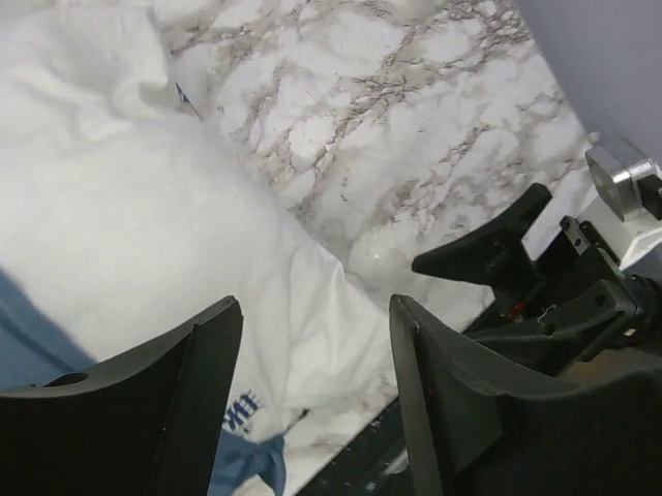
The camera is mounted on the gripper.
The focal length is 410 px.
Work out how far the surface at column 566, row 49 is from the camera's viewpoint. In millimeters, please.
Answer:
That's 611 millimeters.
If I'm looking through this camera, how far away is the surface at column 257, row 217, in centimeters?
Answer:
It's about 24.9 centimeters away.
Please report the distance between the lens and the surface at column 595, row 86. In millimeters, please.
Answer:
About 614 millimeters.
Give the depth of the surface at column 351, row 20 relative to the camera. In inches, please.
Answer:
Close to 20.2 inches.
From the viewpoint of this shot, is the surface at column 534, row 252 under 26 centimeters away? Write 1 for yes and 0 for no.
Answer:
0
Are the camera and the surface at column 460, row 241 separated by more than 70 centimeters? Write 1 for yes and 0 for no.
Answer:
0
